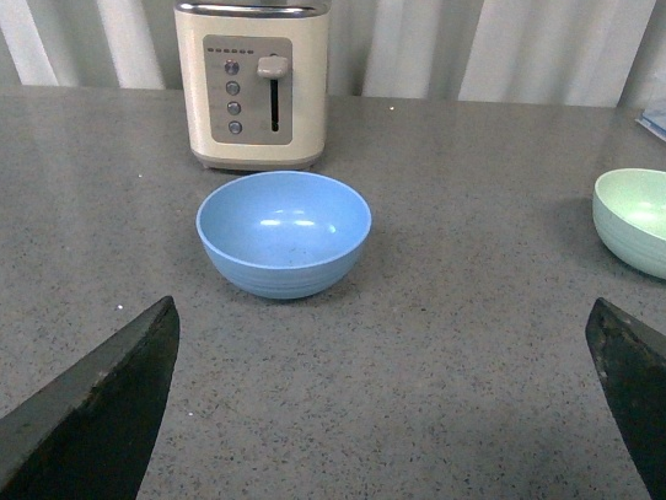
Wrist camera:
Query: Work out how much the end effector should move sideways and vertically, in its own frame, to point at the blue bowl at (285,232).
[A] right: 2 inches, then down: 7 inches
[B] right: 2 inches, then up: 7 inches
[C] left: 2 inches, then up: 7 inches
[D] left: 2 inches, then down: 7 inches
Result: D
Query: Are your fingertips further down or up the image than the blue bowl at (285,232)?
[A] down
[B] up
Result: A
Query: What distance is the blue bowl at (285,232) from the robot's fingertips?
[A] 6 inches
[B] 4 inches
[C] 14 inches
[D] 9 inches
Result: C
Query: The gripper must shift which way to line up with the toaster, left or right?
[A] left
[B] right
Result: A
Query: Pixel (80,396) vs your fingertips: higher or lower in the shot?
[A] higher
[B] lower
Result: B
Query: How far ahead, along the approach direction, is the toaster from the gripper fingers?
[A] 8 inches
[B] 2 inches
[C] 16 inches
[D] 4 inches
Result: C
